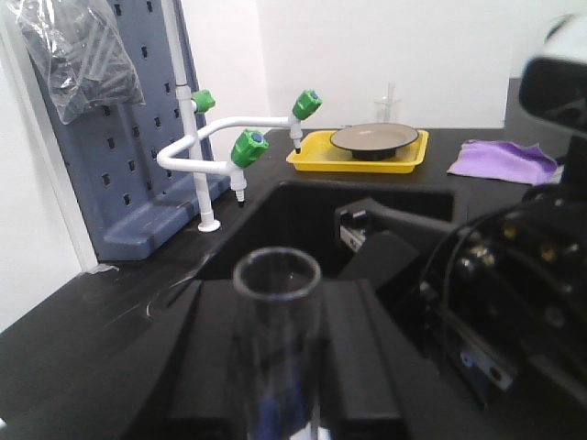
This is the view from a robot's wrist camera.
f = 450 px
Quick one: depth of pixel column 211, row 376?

8 centimetres

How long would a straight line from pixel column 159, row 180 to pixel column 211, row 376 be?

90 centimetres

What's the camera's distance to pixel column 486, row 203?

87 centimetres

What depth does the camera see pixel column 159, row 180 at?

95 centimetres

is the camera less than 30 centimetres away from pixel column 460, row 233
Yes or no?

yes

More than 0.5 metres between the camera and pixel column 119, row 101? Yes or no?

yes

